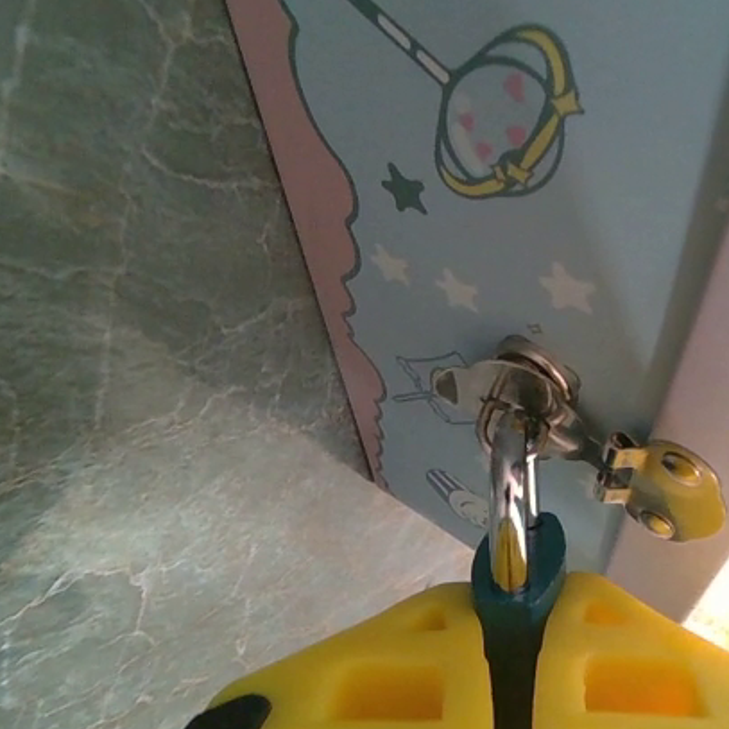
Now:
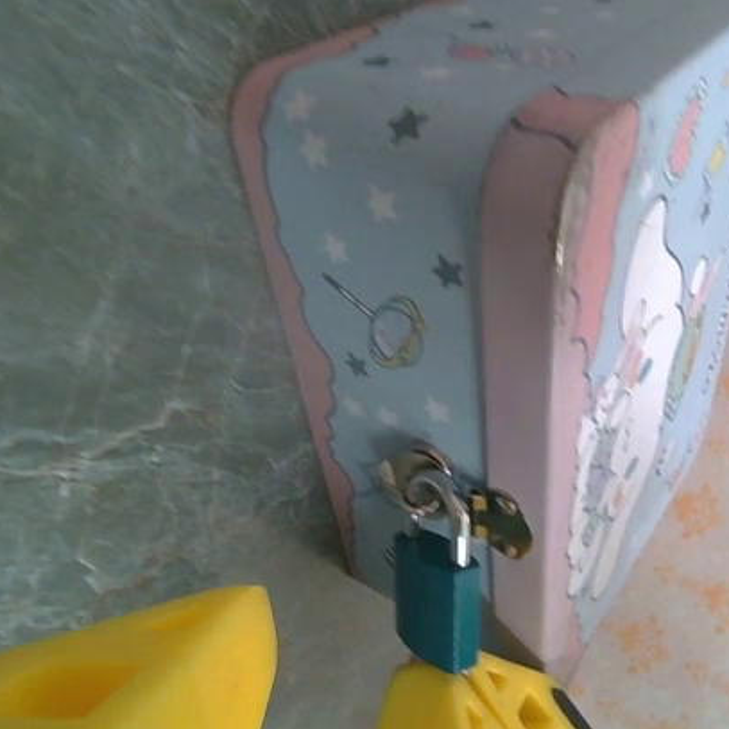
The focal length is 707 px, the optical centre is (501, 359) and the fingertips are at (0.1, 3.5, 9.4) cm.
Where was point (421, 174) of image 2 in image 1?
out of view
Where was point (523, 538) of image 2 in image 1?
[701, 518]
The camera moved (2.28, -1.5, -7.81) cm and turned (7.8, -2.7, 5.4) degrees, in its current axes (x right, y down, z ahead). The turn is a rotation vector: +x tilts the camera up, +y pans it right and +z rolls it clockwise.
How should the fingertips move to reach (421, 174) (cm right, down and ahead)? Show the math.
Match in image 1: out of view, so can't triangulate
Depth ≈ 11.3 cm
Right of the camera = (x - centre x) * depth / focal length = (421 - 501) * 11.3 / 707 = -1.3 cm
Down from the camera = (y - centre y) * depth / focal length = (174 - 359) * 11.3 / 707 = -3.0 cm
Offset = (right, down, depth) - fingertips = (-1.3, -3.0, 11.3) - (0.1, 3.5, 9.4) = (-1.4, -6.5, 1.9) cm
Between the fingers? no
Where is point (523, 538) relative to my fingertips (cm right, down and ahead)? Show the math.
Match in image 1: (701, 518)
Lens distortion: small
Without the rotation = (701, 518) rotated by (-7.8, 2.7, -5.4) degrees = (766, 604)
Shift in x = 766 - 523 = 243 px
Pixels from centre = 766 - 501 = 265 px
Depth = (focal length * move right - pixels from centre * move ahead) / shift = (707 * 2.28 - 265 * (-7.81)) / 243 = (1611.96 - (-2069.65)) / 243 = 3681.61 / 243 = 15.2 cm
Right of the camera = (x - centre x) * depth / focal length = (523 - 501) * 15.2 / 707 = 0.5 cm
Down from the camera = (y - centre y) * depth / focal length = (538 - 359) * 15.2 / 707 = 3.8 cm
Offset = (right, down, depth) - fingertips = (0.5, 3.8, 15.2) - (0.1, 3.5, 9.4) = (0.4, 0.3, 5.8) cm
Between the fingers? no
